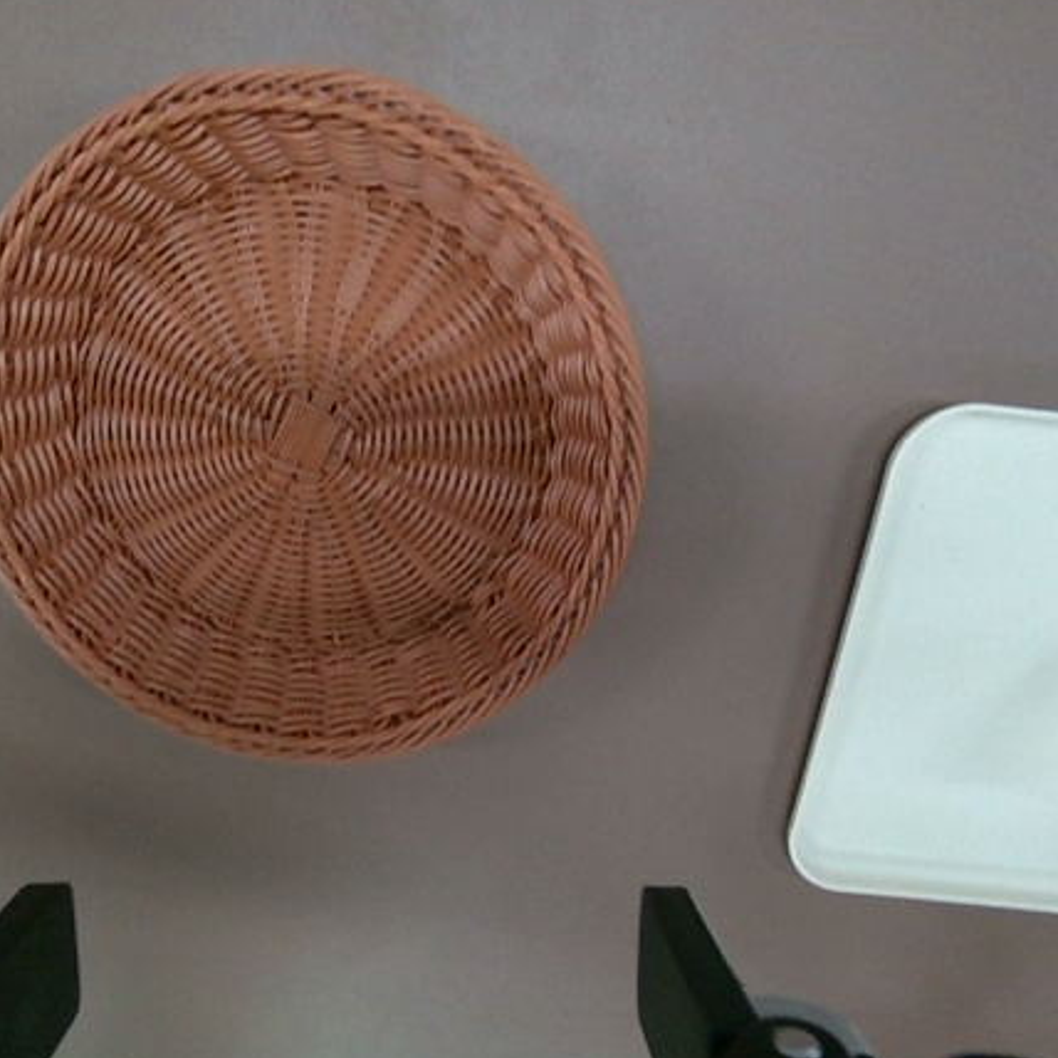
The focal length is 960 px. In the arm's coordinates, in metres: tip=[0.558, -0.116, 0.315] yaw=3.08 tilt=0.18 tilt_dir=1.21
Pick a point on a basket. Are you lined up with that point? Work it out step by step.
Basket: pixel (300, 386)
Going straight down, the gripper lands at: (438, 493)
Error right in the picture ≈ -0.061 m
Error up in the picture ≈ 0.049 m
Picture right, in the arm's axes = (cos(yaw), sin(yaw)) = (cos(3.08), sin(3.08)) = (-0.998, 0.062)
Picture up, in the arm's axes = (-sin(yaw), cos(yaw)) = (-0.062, -0.998)
Move = error right × picture right + error up × picture up = -0.061 × (-0.998, 0.062) + 0.049 × (-0.062, -0.998) = (0.058, -0.053) m
Goal = tip + move = (0.558, -0.116) + (0.058, -0.053) = (0.616, -0.169) m
Distance to move = √(0.058² + (-0.053)²) = 0.079 m
Lined up (within 0.02 m)? 0.079 ≥ 0.02, so no
